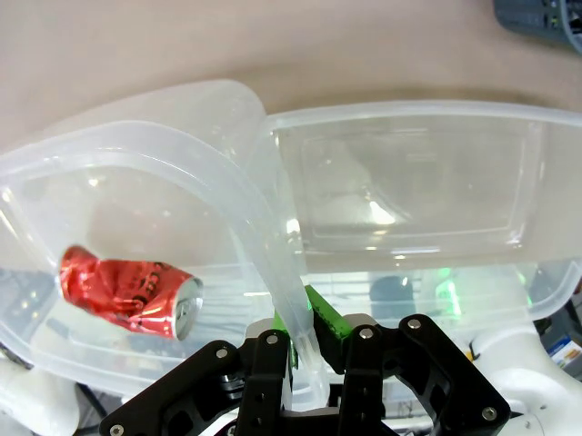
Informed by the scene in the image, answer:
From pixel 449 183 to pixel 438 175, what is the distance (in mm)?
16

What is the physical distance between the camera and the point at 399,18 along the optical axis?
0.234 meters

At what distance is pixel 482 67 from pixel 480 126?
0.058 m

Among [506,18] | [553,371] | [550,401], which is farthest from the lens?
[553,371]

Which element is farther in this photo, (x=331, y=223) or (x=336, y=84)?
(x=331, y=223)

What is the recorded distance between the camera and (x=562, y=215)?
30.4cm

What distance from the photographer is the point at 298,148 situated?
1.029ft

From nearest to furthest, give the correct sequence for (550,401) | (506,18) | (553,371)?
1. (506,18)
2. (550,401)
3. (553,371)

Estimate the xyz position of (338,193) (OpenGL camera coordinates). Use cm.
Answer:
(4.8, 3.3, -33.3)

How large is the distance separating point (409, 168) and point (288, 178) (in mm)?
122

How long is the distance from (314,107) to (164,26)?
0.167 meters

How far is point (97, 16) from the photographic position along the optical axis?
254mm

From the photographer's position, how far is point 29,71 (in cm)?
28.9

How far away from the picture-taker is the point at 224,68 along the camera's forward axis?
27.9 centimetres

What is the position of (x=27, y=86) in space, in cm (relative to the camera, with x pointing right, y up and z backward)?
(-34.1, 17.9, -30.1)

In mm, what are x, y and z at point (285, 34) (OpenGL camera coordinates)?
(-5, 167, -257)

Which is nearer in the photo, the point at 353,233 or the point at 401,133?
the point at 401,133

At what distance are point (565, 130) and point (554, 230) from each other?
129 millimetres

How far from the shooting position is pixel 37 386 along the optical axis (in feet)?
1.331

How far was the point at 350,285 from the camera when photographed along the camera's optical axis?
0.400m

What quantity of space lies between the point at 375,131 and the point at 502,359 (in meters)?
0.341

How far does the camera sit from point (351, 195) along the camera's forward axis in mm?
333

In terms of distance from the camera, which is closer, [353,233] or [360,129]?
[360,129]
